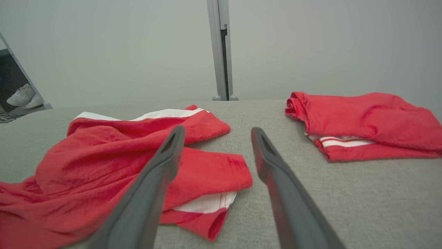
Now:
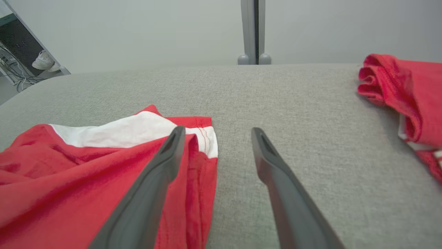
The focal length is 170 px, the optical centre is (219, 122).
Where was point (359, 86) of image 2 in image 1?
[285, 110]
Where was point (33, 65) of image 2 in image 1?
[8, 101]
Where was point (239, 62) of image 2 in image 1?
[213, 100]
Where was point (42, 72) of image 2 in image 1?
[15, 109]
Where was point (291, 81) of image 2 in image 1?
[246, 109]
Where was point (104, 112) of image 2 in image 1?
hidden
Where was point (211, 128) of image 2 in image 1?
hidden
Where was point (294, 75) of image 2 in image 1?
[249, 106]
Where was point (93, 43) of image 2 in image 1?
[84, 82]
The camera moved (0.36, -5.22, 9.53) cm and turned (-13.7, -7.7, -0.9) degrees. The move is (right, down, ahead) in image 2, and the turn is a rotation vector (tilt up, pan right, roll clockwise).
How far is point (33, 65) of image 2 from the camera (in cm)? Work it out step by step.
In image 1: (8, 101)
Lens distortion: too large to triangulate
Depth by eye ≈ 137.1 cm
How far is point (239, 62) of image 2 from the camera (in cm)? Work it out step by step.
In image 1: (213, 100)
Lens distortion: small
Without the rotation = (213, 100) rotated by (13.7, 7.7, 0.9) degrees = (237, 56)
Disparity in y = 56 - 62 = -6 px, too small to triangulate
Depth by eye ≈ 58.2 cm
